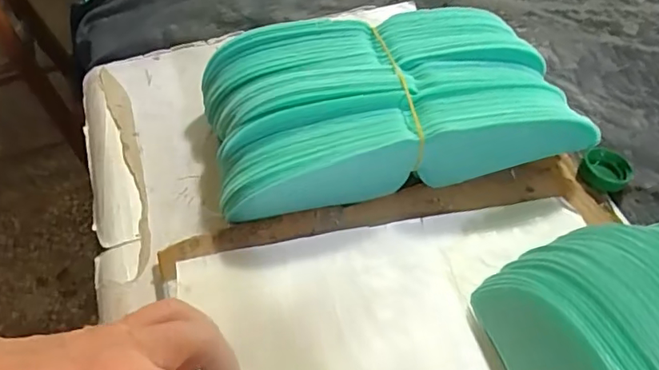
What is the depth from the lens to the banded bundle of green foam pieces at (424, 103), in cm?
36.5
